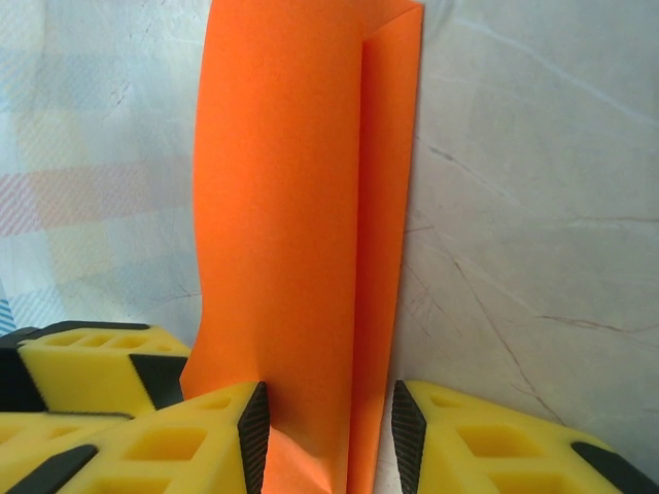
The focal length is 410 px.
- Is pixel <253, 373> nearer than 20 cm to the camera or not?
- Yep.
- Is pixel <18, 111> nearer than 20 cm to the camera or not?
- Nope.
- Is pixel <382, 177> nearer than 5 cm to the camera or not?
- Nope.
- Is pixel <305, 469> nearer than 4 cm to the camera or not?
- Nope.
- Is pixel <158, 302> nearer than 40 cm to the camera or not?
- Yep.
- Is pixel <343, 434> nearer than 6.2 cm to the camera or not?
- Nope.
